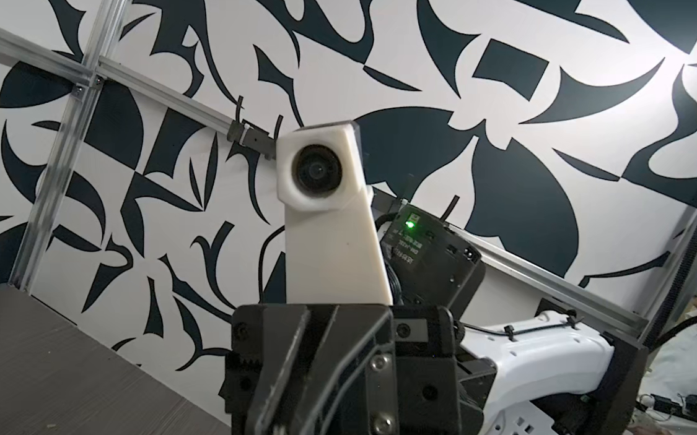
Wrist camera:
Please report how much more distance separates the camera from the surface at (400, 49) than from the surface at (282, 369). Give it in m.
The additional distance from the camera to the surface at (400, 49), beyond the surface at (282, 369), is 0.606 m.
How far is the surface at (231, 236) from me, looking through this camera (m)?
From the viewpoint of this photo, the surface at (231, 236) is 0.749 m away.
Report the depth value at the surface at (302, 111). Give it in m.
The estimated depth of the surface at (302, 111) from the camera is 0.739 m.
Estimate how far the surface at (400, 49) lies from the surface at (422, 18) in the physical scene. Give it in m.
The estimated distance from the surface at (400, 49) to the surface at (422, 18) is 0.056 m.
